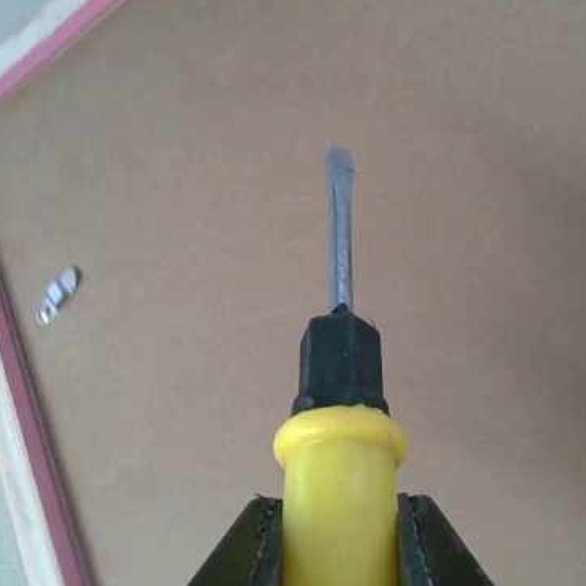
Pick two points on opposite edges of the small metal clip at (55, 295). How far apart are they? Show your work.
True size: about 2.5 cm
Opposite edges: (37, 319), (77, 268)
Size in pixels = sqrt((77 - 37)^2 + (319 - 268)^2) = 65 px
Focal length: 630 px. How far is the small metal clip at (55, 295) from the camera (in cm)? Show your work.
Distance from the camera = focal length * true size / size in pixels = 630 * 2.5 / 65 = 24.2 cm
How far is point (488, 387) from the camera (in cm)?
16.5
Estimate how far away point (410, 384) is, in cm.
17.4
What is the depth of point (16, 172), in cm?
26.0
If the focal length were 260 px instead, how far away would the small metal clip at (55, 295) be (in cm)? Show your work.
Distance from the camera = focal length * true size / size in pixels = 260 * 2.5 / 65 = 10.0 cm
